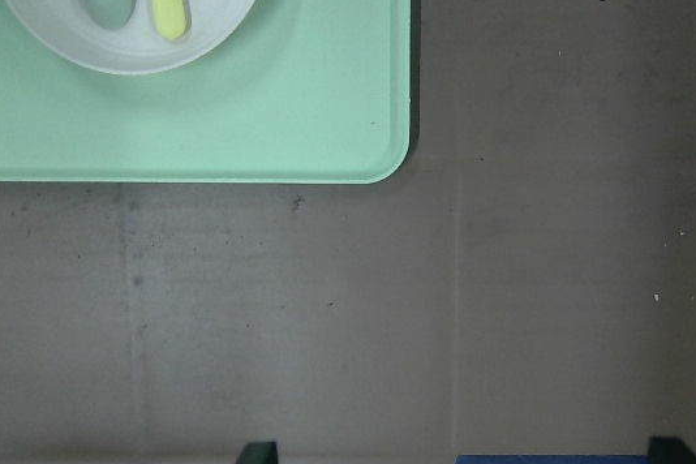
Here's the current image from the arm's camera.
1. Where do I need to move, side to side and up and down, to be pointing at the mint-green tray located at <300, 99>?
Left 3.9 inches, up 5.1 inches
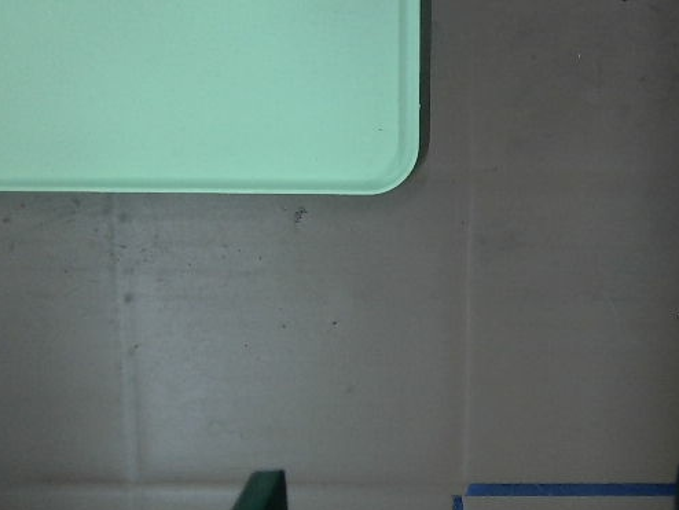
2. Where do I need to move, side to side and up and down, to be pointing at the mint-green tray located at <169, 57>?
Left 7.5 inches, up 6.4 inches
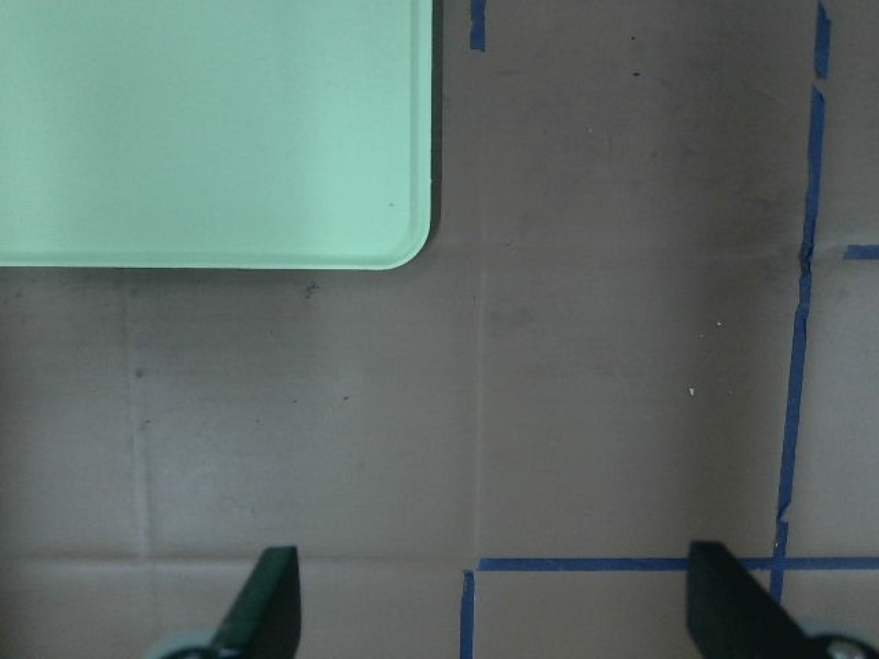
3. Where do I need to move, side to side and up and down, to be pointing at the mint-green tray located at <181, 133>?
Left 7.5 inches, up 6.4 inches
